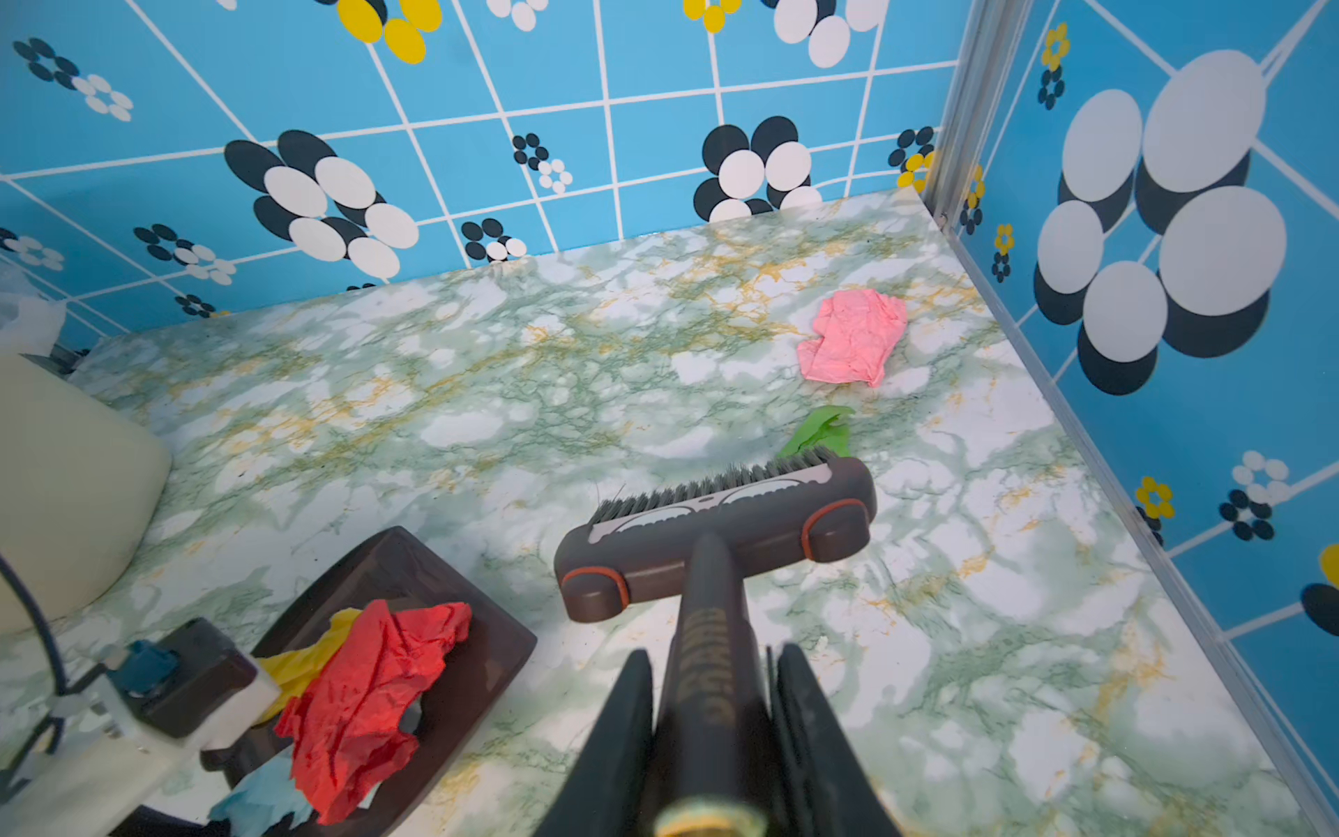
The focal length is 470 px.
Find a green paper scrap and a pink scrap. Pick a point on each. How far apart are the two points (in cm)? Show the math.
Green paper scrap: pixel (825, 428), depth: about 41.1 cm
Pink scrap: pixel (862, 318), depth: about 45.1 cm
Offset in the image plane: about 10.7 cm
Depth offset = 45.1 - 41.1 = 4.0 cm
Straight-line distance = sqrt(offset in the image plane^2 + depth offset^2) = sqrt(10.7^2 + 4.0^2) = 11.4 cm
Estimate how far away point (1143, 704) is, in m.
0.293
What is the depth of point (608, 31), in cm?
44.6
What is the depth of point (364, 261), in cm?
59.2
